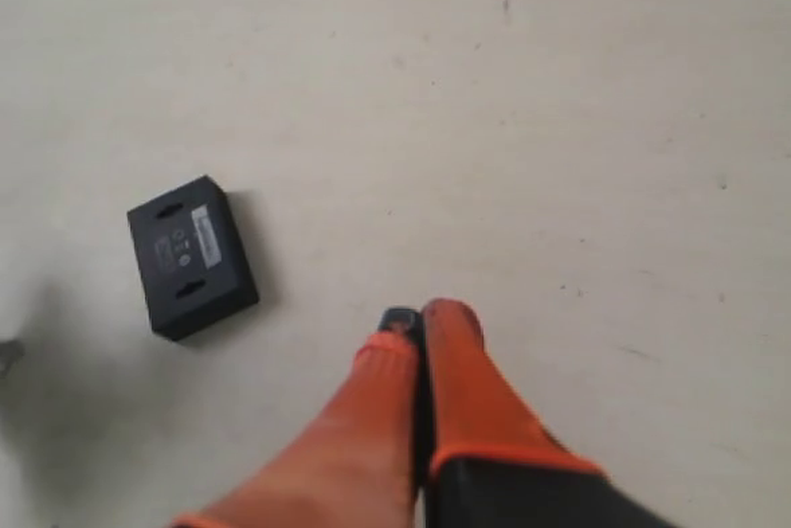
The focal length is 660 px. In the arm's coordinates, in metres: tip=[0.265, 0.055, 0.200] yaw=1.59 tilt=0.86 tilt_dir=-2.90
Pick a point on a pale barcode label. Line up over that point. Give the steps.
Pale barcode label: pixel (210, 249)
Going straight down, the gripper lands at: (535, 460)
Offset right in the picture ≈ -0.173 m
Offset up in the picture ≈ 0.110 m
Picture right, in the arm's axes = (cos(yaw), sin(yaw)) = (cos(1.59), sin(1.59)) = (-0.019, 1.000)
Picture up, in the arm's axes = (-sin(yaw), cos(yaw)) = (-1.000, -0.019)
Move = offset right × picture right + offset up × picture up = -0.173 × (-0.019, 1.000) + 0.110 × (-1.000, -0.019) = (-0.107, -0.175) m
Goal = tip + move = (0.265, 0.055) + (-0.107, -0.175) = (0.158, -0.120) m
Distance to move = √((-0.107)² + (-0.175)²) = 0.205 m
Lined up before the move (within 0.02 m)? 0.205 ≥ 0.02, so no
